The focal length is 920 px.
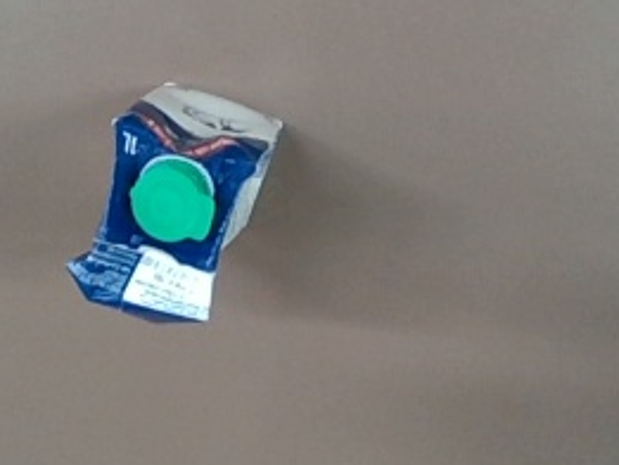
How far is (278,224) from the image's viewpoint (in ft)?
1.859

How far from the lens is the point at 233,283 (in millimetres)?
575

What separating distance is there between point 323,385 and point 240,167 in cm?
24.9

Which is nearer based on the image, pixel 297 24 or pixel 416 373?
pixel 297 24

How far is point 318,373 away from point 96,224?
0.168 m

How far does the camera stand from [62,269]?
57.3 cm

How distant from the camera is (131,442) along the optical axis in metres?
0.597

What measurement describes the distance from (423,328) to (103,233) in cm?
26.7

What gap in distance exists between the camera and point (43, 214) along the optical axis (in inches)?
22.28

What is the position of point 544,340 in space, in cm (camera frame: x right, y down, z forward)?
(14.6, 6.6, 58.2)

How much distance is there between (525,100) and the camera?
1.806 feet

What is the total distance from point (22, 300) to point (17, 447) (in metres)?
0.099

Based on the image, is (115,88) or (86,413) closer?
(115,88)

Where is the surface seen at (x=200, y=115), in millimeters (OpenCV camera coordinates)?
(-58, -62, 482)

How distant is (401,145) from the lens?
556mm

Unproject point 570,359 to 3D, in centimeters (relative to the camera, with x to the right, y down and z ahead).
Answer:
(16.3, 7.9, 58.4)

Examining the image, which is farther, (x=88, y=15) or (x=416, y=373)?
(x=416, y=373)

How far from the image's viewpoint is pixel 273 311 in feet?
1.898

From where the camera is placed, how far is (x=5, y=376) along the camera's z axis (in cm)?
58.8

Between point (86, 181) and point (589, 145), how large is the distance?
1.006 feet

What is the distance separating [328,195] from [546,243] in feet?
0.449
